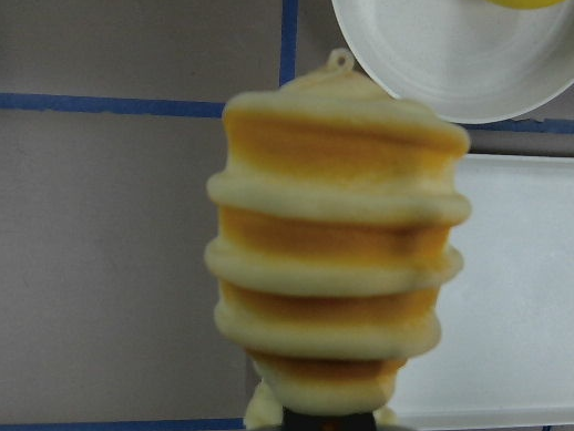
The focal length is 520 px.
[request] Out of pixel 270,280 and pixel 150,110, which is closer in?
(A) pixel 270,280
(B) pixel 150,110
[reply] (A)
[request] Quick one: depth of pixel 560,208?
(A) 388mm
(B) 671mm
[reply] (A)
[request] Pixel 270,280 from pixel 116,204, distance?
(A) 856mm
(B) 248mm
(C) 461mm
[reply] (B)
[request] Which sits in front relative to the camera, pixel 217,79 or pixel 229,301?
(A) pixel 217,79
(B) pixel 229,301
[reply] (B)
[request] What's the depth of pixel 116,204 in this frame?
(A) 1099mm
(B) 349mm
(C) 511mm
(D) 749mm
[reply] (B)
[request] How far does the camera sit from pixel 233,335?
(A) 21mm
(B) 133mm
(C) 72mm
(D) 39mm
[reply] (B)
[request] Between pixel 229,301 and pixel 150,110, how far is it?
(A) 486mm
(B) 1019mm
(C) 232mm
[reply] (C)
